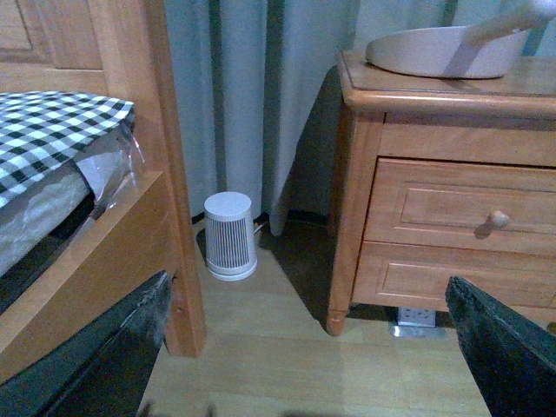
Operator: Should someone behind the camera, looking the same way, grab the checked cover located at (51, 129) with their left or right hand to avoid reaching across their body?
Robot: left
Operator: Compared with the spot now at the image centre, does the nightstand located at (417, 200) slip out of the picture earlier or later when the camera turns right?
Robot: later
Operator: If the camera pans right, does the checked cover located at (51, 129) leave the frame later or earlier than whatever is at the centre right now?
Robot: earlier
